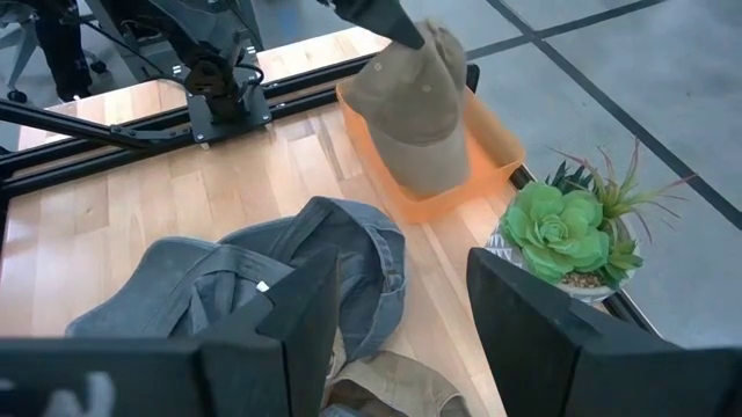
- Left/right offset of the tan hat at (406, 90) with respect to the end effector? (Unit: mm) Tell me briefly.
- 35 mm to the right, more or less.
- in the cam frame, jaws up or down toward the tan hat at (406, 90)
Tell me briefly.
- Up, in its own frame.
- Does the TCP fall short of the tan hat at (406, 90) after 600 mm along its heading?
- no
